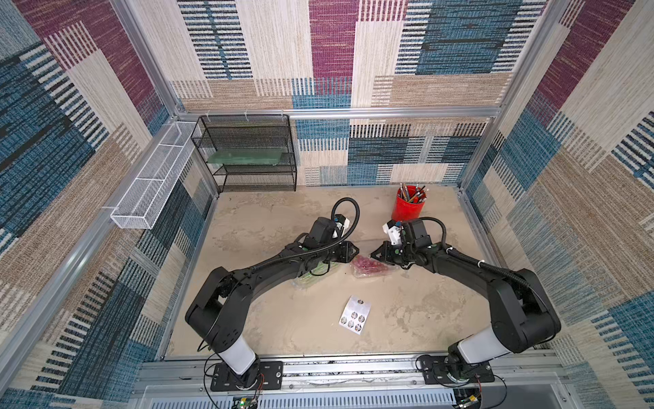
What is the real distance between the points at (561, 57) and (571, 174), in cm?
33.5
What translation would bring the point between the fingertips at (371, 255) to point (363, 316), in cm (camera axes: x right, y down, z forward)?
-3.7, 18.7, -6.9
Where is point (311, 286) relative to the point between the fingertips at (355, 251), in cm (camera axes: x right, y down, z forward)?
-15.1, 13.4, 5.6
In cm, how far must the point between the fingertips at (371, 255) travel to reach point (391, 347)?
29.0
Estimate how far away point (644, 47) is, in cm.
53.6
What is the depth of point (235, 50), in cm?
80.0
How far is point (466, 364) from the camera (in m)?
0.641
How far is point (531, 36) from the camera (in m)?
0.791
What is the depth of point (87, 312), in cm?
60.4
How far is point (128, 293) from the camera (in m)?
0.730
